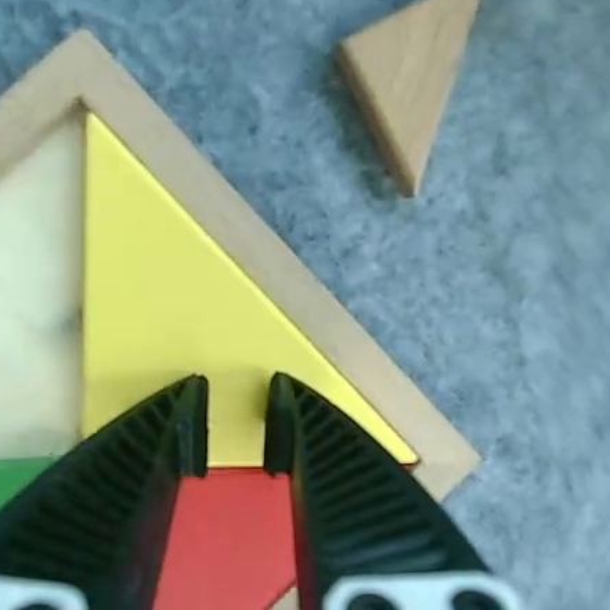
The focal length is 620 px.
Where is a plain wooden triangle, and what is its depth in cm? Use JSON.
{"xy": [400, 62], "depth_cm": 11.8}
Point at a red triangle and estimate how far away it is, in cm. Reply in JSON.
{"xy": [231, 540], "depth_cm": 12.2}
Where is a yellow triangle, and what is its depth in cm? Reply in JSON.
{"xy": [172, 311], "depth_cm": 11.8}
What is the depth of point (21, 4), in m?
0.12
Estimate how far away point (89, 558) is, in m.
0.08
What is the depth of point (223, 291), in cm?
11.8
